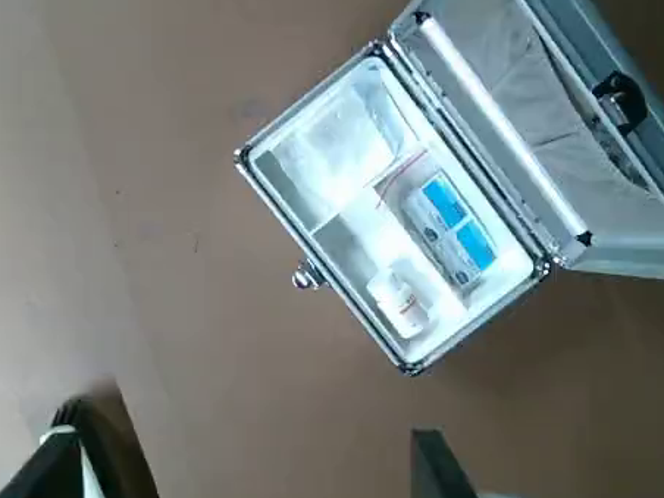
distance camera to the point at [296, 33] ... 57.1 cm
Euclidean the point at [159, 398]–the point at [107, 18] ... 40.3 cm
range the point at [344, 203] to the point at [282, 235] ... 11.7 cm
the point at [235, 191] distance to camera ... 58.6 cm
the point at [209, 25] observed depth ... 56.1 cm
